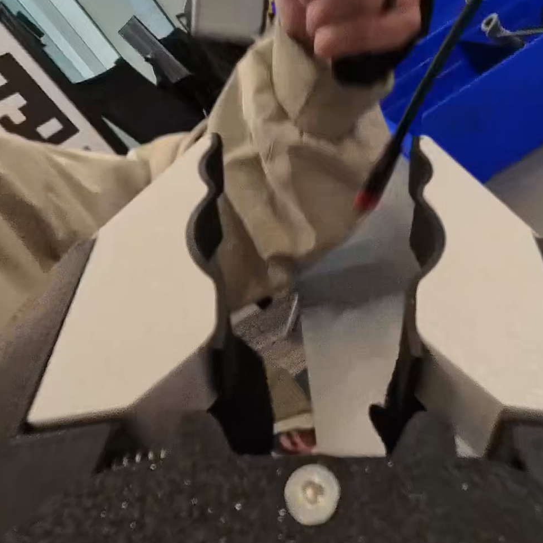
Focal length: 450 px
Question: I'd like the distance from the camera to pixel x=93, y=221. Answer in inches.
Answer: 15.7 inches.

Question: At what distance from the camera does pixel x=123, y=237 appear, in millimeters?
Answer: 96 millimeters.

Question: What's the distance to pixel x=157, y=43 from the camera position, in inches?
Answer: 70.0 inches.

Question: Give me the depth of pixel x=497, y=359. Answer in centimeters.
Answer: 6.8 centimeters.

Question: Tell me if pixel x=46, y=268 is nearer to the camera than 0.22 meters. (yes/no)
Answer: No.

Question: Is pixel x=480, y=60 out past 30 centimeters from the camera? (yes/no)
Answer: Yes.

